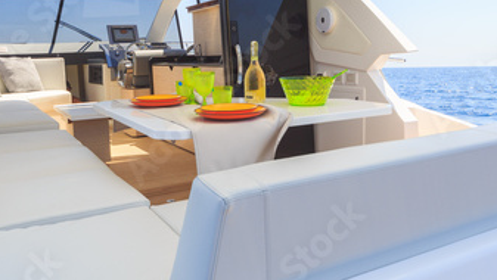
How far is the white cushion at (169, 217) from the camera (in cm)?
126.7
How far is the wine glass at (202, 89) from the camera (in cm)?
200.4
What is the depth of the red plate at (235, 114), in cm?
155.5
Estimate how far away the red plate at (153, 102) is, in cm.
203.7
